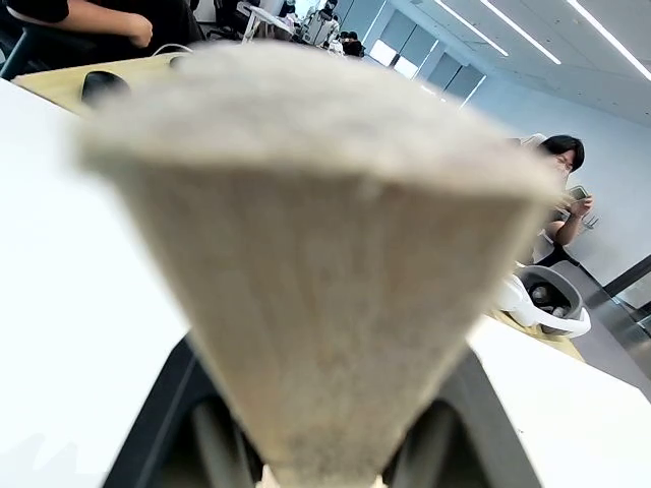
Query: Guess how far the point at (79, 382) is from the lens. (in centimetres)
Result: About 21.2cm.
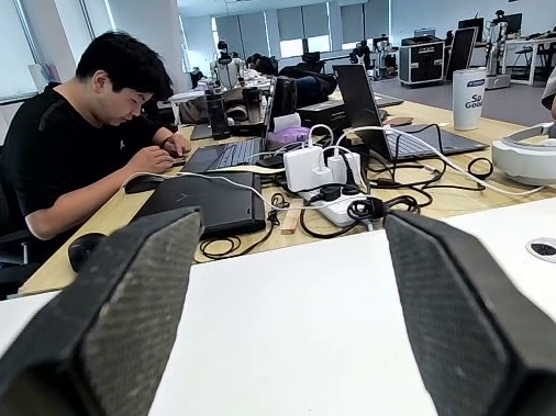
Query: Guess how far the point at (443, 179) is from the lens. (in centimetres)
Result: About 67.7cm.
